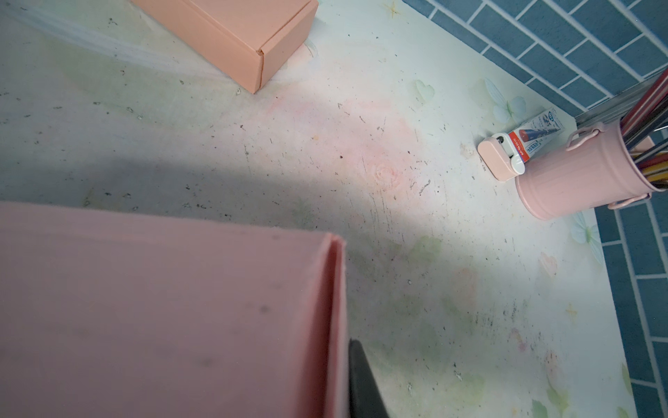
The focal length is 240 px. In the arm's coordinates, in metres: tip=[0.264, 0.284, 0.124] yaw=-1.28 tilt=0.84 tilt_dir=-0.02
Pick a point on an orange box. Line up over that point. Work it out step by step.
Orange box: at (247, 35)
Where the gripper would land: (292, 327)
Error right in the picture ≈ -0.060 m
Error up in the picture ≈ 0.226 m
Picture right, in the arm's axes = (cos(yaw), sin(yaw)) = (cos(-1.28), sin(-1.28)) = (0.287, -0.958)
Picture up, in the arm's axes = (-sin(yaw), cos(yaw)) = (0.958, 0.287)
Move = error right × picture right + error up × picture up = -0.060 × (0.287, -0.958) + 0.226 × (0.958, 0.287) = (0.199, 0.122) m
Target = tip + move = (0.264, 0.284) + (0.199, 0.122) = (0.463, 0.406) m
Distance to move = √(0.199² + 0.122²) = 0.233 m
Lined up before the move (within 0.02 m)? 0.233 ≥ 0.02, so no
